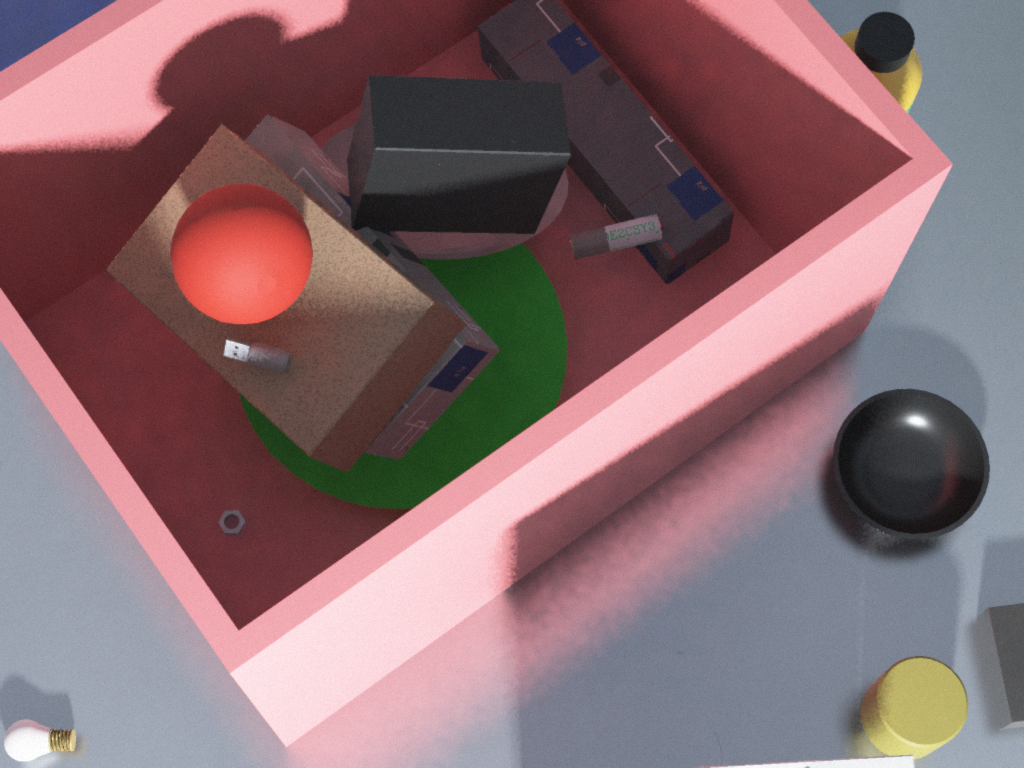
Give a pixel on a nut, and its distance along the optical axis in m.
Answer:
[230, 515], 1.033 m

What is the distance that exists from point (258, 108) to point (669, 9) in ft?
0.76

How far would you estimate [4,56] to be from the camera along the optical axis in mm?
1466

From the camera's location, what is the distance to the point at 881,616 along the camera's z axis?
3.360 feet

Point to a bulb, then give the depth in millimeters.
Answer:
(36, 740), 981 millimeters

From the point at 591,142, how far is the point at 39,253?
312 millimetres

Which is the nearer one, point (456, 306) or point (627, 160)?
point (456, 306)

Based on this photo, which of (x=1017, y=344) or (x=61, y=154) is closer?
(x=61, y=154)

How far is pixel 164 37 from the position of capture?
36.31 inches

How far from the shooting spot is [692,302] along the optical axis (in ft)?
3.54

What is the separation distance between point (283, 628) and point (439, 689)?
22.8 cm

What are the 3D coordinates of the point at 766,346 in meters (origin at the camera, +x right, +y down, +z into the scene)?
(0.127, -0.019, 0.940)

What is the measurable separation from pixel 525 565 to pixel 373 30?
31.0cm

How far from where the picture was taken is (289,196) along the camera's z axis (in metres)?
0.93

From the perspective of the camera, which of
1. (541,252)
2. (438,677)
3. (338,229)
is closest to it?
(338,229)

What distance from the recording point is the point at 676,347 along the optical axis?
84.0 cm

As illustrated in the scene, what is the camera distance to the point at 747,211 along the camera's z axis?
1088 millimetres

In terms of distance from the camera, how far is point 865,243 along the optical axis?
0.89 m

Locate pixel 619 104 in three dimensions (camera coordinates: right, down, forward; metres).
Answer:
(0.061, -0.159, 1.072)
